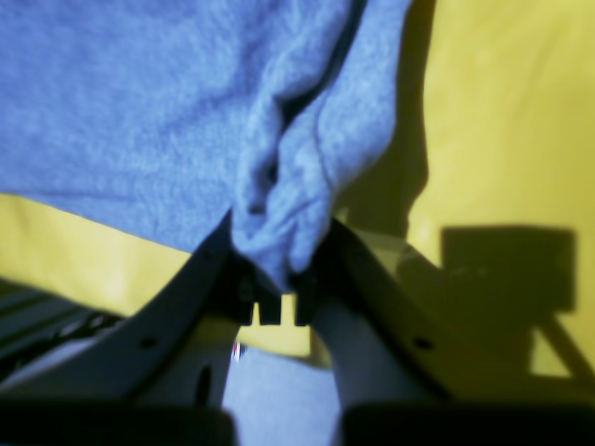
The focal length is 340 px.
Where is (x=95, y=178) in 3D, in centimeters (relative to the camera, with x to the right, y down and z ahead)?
(-9.4, -2.0, 15.2)

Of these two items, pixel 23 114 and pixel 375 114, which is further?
pixel 23 114

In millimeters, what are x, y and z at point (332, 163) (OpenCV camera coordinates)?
(9, -16, 93)

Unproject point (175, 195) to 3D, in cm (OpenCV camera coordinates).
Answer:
(-5.3, -1.2, 14.6)

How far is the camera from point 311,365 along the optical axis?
15.8cm

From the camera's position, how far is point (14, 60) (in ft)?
0.498

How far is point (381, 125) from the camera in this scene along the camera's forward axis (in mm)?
98

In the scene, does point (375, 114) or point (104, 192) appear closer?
point (375, 114)

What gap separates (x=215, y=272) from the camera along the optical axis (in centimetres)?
7.8

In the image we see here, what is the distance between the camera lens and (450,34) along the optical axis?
0.129 metres

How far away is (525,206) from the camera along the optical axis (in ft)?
0.437

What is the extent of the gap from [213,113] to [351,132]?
68 mm

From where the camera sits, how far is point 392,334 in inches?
2.41

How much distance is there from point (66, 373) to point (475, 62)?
153 millimetres

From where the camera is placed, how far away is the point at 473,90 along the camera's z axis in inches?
5.14

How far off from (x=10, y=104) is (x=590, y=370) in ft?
0.922

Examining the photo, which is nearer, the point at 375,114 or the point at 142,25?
the point at 375,114

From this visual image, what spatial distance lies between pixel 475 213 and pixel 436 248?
2.0 centimetres

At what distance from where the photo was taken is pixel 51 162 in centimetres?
15.7

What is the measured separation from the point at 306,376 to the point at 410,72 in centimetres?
13.9

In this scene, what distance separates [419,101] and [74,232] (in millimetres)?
178
